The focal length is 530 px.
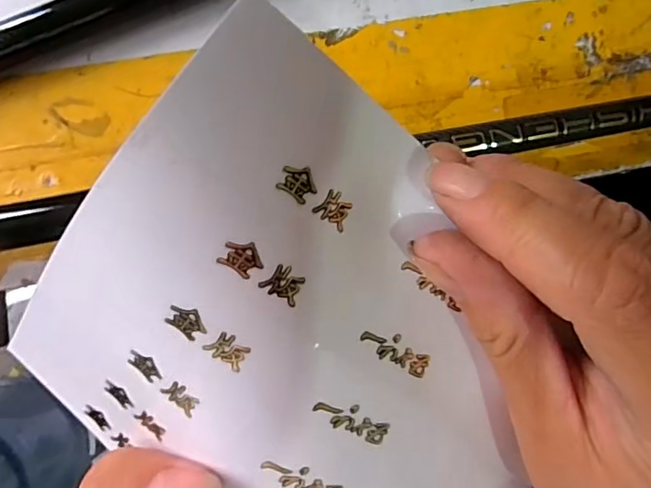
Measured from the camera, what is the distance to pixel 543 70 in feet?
0.976

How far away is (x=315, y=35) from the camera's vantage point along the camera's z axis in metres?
0.298

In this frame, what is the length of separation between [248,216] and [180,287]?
22mm

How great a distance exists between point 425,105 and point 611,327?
227 mm

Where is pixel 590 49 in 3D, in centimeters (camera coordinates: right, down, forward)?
(16.0, -11.7, 29.7)

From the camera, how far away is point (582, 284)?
0.310 ft

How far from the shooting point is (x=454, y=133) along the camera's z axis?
0.268 metres

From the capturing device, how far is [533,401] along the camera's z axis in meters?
0.131

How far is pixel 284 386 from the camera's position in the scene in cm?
12.5

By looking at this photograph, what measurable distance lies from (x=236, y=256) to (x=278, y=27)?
47 millimetres

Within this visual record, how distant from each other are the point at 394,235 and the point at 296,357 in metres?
0.035

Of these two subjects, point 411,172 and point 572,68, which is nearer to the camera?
point 411,172

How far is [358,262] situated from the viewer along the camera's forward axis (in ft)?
0.408

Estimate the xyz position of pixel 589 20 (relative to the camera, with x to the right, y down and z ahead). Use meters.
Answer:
(0.160, -0.135, 0.296)

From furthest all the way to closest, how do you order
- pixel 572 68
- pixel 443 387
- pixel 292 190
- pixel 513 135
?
pixel 572 68, pixel 513 135, pixel 443 387, pixel 292 190

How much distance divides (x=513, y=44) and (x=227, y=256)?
10.16 inches

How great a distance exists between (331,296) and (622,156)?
0.256 m

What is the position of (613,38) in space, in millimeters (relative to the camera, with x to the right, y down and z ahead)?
(174, -124, 296)

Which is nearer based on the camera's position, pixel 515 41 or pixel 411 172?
pixel 411 172

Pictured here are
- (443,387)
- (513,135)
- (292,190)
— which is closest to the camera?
(292,190)

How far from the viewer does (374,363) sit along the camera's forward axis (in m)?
0.132

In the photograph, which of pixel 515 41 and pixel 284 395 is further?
pixel 515 41

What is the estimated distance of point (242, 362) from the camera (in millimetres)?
122
